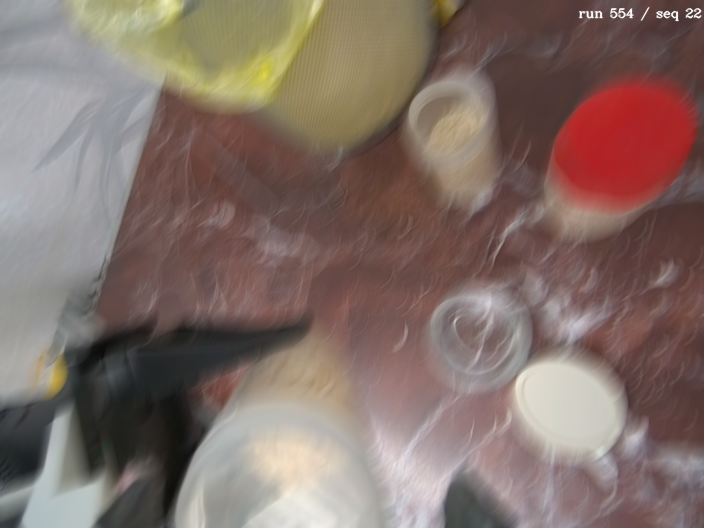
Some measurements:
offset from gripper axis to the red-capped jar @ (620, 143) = 7.8 inches right, 1.8 inches up.
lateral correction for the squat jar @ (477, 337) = Right.
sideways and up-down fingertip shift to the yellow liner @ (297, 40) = 0.1 inches left, 3.9 inches up.
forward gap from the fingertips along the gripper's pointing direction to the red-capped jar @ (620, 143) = 7.4 inches.
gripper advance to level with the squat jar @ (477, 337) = 10.1 inches.
